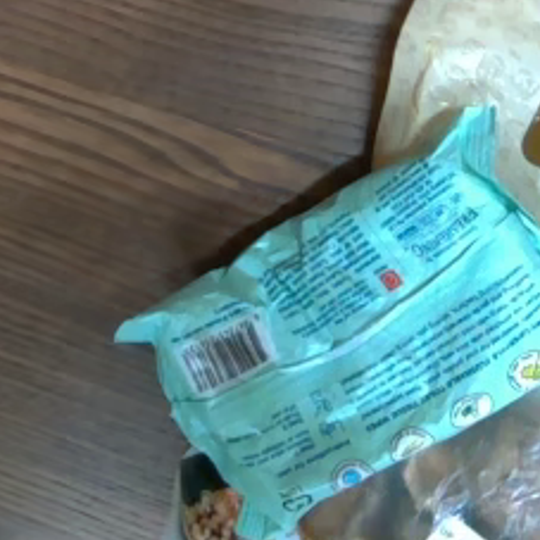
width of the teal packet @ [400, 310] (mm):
72
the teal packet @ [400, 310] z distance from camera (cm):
21
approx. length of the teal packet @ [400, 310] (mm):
116
